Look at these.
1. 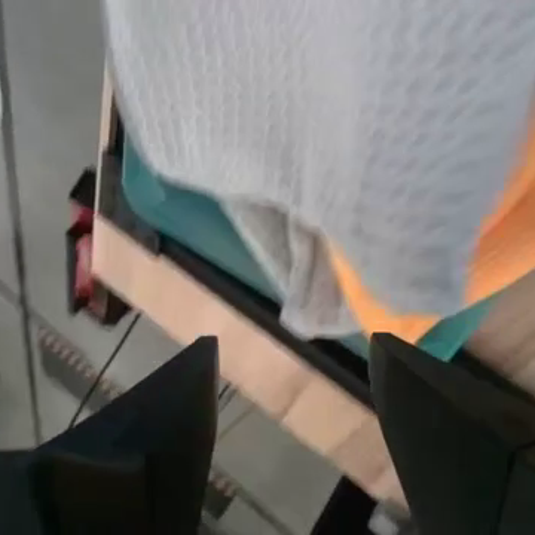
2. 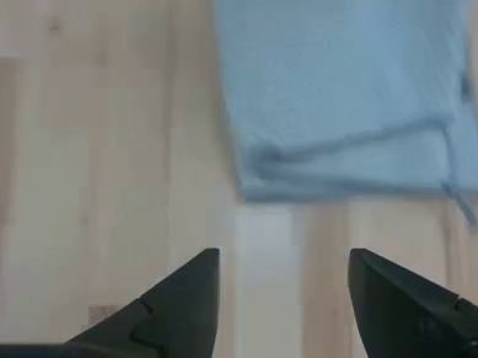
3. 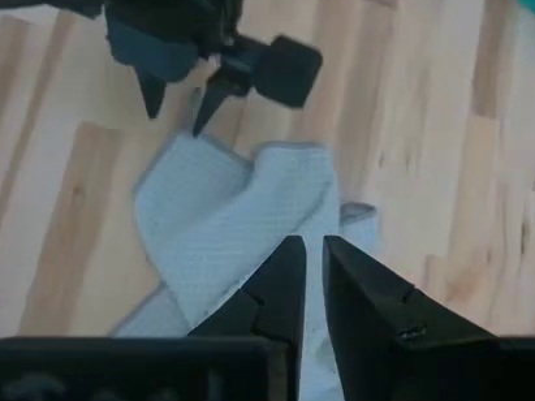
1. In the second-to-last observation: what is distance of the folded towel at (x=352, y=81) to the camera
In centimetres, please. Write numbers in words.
Thirty centimetres.
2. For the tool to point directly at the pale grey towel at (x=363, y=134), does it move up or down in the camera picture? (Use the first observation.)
Up.
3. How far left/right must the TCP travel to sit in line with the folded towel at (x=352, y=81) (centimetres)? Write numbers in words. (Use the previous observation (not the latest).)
Seven centimetres right.
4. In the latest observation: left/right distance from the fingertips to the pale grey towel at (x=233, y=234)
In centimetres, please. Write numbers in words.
Five centimetres left.
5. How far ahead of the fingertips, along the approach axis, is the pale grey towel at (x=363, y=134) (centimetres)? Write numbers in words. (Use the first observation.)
Four centimetres.
